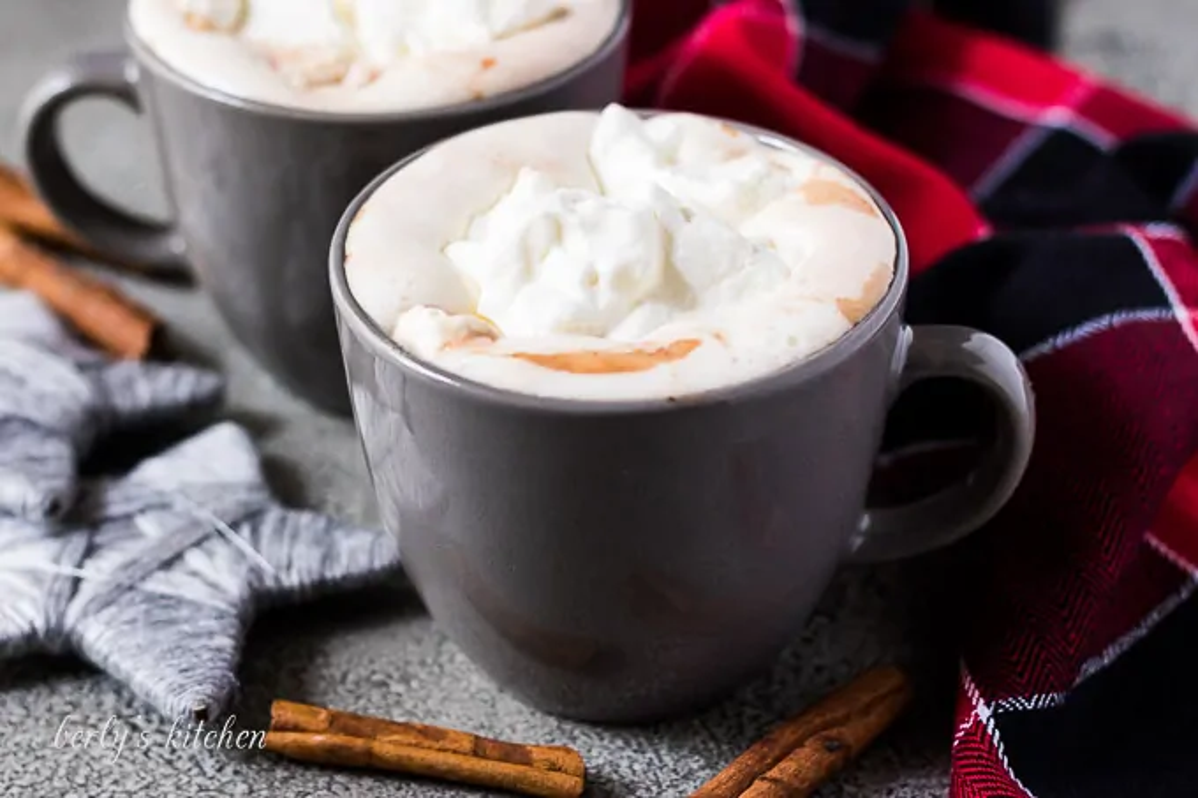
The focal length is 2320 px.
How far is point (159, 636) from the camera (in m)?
0.406
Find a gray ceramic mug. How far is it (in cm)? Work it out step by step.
Pixel: (658, 501)
Edge pixels: (388, 527), (1027, 453)
Apparent size = √((1027 − 388)² + (527 − 453)²) = 643 px
Real size ≈ 10.4 cm
Depth = focal length × real size ÷ apparent size = 2320 × 10.4 ÷ 643 = 37.5 cm
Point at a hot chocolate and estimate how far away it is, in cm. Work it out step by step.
Pixel: (615, 254)
Edge pixels: (346, 254), (895, 249)
Apparent size = √((895 − 346)² + (254 − 249)²) = 549 px
Real size ≈ 9.0 cm
Depth = focal length × real size ÷ apparent size = 2320 × 9.0 ÷ 549 = 38.0 cm
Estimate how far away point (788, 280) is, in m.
0.378
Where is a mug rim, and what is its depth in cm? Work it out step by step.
Pixel: (636, 406)
Edge pixels: (340, 321), (901, 305)
Apparent size = √((901 − 340)² + (321 − 305)²) = 561 px
Real size ≈ 8.7 cm
Depth = focal length × real size ÷ apparent size = 2320 × 8.7 ÷ 561 = 36.0 cm
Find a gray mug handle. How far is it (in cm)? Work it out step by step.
Pixel: (994, 464)
Edge pixels: (916, 554), (996, 339)
Apparent size = √((996 − 916)² + (554 − 339)²) = 229 px
Real size ≈ 4.0 cm
Depth = focal length × real size ÷ apparent size = 2320 × 4.0 ÷ 229 = 40.5 cm
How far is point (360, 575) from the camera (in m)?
0.424
